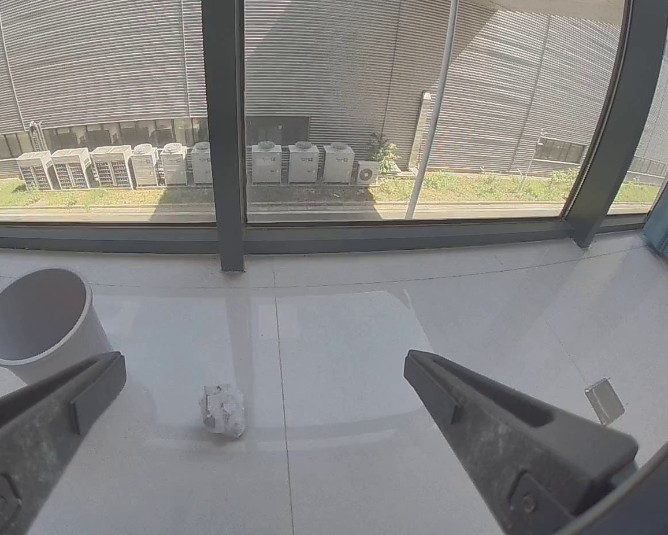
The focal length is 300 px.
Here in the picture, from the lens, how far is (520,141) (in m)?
0.921

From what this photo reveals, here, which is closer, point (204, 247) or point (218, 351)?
point (218, 351)

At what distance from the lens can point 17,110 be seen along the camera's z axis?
47.0 cm

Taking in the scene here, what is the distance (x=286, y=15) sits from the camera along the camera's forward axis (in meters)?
0.538

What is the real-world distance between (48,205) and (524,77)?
1.612m

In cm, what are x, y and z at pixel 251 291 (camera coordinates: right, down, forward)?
(-21.5, 6.6, 77.5)

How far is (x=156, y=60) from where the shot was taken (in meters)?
0.522

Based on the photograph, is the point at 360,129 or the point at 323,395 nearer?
the point at 323,395

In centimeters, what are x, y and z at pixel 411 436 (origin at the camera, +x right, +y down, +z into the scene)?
(16.0, 33.2, 57.3)

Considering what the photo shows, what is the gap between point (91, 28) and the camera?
1.359 feet

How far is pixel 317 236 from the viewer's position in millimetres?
909

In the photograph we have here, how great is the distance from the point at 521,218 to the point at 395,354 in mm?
858

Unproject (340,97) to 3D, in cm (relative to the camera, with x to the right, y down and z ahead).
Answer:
(3.2, -43.4, 70.8)

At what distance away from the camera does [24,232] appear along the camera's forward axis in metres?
0.670

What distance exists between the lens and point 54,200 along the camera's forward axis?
687mm

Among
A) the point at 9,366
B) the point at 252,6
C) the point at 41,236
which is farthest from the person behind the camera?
the point at 41,236

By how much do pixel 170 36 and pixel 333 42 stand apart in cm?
39.8

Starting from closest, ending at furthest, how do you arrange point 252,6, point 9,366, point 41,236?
point 9,366 < point 252,6 < point 41,236

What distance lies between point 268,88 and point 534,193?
3.505 feet

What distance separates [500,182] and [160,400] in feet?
3.928

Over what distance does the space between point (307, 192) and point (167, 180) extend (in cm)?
41.6

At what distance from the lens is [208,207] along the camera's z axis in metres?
0.826
